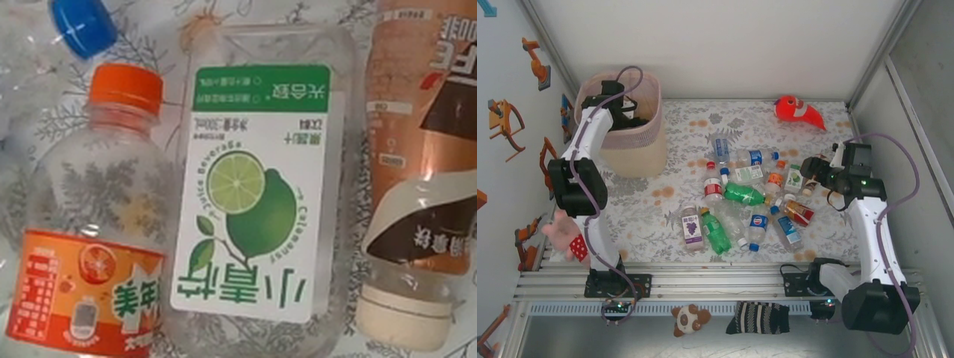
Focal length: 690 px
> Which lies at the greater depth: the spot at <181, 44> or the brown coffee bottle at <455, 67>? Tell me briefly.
The spot at <181, 44>.
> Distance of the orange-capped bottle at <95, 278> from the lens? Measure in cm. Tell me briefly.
Depth: 25.1 centimetres.
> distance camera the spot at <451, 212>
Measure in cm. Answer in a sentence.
It's 23.5 centimetres away.
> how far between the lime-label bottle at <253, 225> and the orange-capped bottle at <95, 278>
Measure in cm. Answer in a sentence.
I get 6.1 centimetres.
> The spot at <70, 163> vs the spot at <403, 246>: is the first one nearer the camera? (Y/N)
N
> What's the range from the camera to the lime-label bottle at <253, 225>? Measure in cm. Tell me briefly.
Roughly 25.0 centimetres.
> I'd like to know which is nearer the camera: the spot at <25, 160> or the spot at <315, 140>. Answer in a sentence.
The spot at <315, 140> sits closer.
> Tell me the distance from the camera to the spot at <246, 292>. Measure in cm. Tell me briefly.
Looks like 24.4 centimetres.
